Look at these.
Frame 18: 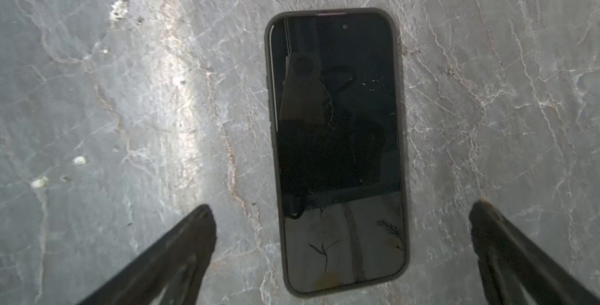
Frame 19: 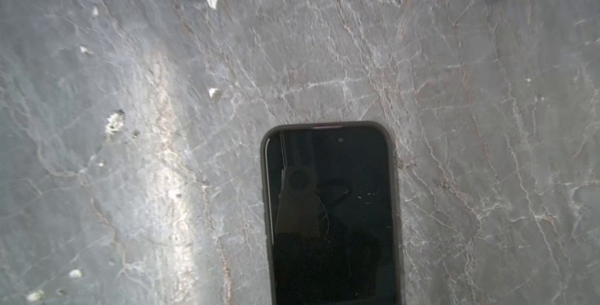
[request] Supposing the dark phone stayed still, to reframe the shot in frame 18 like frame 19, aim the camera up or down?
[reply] Up
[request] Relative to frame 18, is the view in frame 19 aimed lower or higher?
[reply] Higher
